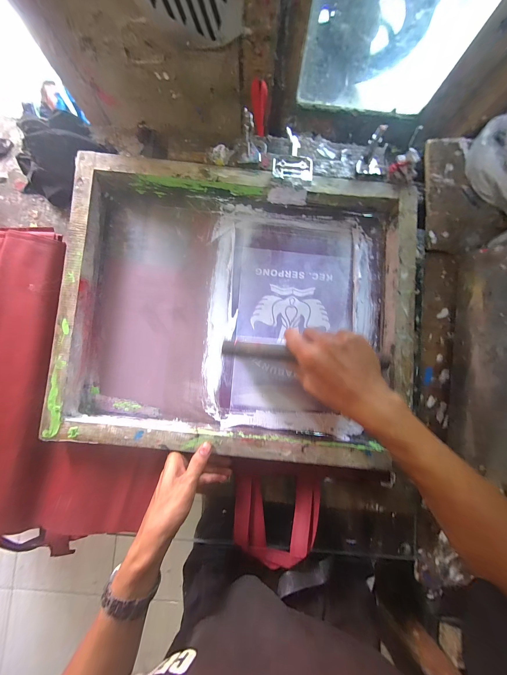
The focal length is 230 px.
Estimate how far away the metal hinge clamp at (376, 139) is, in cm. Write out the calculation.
Edges: (381, 124), (375, 176)
Physical span ≈ 8.4 cm
Span in pixels = √((381 - 375)² + (176 - 124)²) = 52 px
Depth = focal length × physical span / span in pixels = 230 × 8.4 / 52 = 37.2 cm
